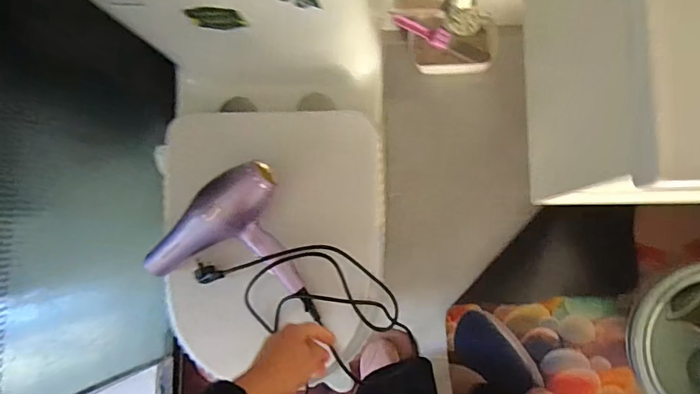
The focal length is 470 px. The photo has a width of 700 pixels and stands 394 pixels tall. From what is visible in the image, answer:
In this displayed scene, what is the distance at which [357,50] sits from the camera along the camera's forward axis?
768 millimetres

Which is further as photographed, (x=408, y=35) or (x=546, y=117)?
(x=408, y=35)

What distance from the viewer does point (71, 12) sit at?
917mm

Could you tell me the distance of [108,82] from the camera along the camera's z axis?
994 millimetres

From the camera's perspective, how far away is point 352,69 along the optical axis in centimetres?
79.1

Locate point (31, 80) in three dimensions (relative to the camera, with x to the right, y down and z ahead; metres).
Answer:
(-0.557, -0.208, 0.885)

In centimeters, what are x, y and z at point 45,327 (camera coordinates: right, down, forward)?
(-52.0, 22.4, 87.6)

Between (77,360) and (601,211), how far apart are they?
1145mm

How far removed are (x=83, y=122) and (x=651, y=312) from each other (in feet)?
3.942

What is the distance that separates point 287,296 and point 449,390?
1.837ft

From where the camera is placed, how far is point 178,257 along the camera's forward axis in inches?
30.47

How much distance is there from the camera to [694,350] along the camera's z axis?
93.0 centimetres

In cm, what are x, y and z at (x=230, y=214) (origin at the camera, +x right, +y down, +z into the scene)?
(-17.7, 2.6, 73.3)

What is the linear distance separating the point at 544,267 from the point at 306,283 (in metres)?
0.646

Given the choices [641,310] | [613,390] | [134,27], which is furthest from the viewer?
[613,390]

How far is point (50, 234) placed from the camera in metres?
0.876

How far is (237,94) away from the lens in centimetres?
85.1

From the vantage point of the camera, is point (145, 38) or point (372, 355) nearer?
point (145, 38)

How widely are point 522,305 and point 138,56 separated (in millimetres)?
1036

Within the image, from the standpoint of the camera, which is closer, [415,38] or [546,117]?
[546,117]

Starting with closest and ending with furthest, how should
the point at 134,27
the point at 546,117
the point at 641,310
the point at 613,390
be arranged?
the point at 134,27, the point at 546,117, the point at 641,310, the point at 613,390

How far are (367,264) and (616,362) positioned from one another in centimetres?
73.5

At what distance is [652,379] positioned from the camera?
2.962 feet
